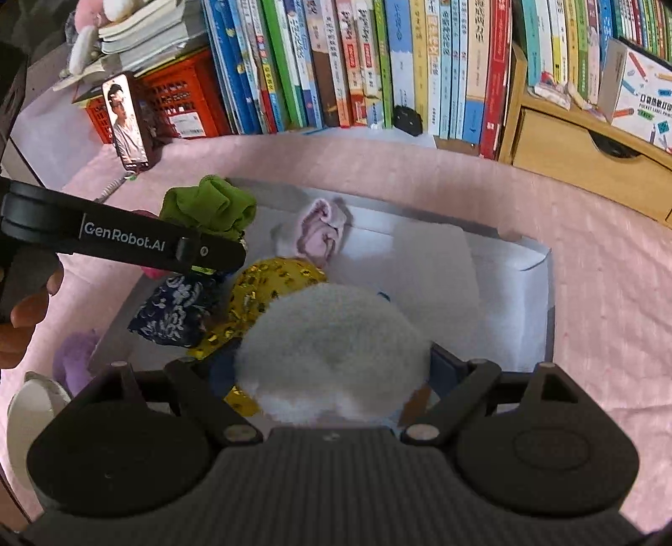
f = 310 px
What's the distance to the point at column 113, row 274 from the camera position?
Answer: The depth of the point at column 113, row 274 is 0.278 m.
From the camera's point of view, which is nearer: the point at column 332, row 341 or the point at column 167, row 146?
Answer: The nearer to the camera, of the point at column 332, row 341 and the point at column 167, row 146, is the point at column 332, row 341.
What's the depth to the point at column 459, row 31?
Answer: From the viewpoint of this photo, the point at column 459, row 31 is 0.238 m away.
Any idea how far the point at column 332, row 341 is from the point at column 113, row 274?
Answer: The actual distance between the point at column 332, row 341 and the point at column 113, row 274 is close to 0.291 m.
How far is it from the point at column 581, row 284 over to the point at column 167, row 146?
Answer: Between the point at column 581, row 284 and the point at column 167, row 146, the distance is 0.559 m.
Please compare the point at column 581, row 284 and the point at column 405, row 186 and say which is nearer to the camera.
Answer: Out of the point at column 581, row 284 and the point at column 405, row 186, closest to the camera is the point at column 581, row 284.
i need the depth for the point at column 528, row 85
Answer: The distance between the lens and the point at column 528, row 85 is 0.236 m.
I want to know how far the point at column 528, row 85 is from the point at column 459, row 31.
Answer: The point at column 528, row 85 and the point at column 459, row 31 sit about 0.091 m from each other.
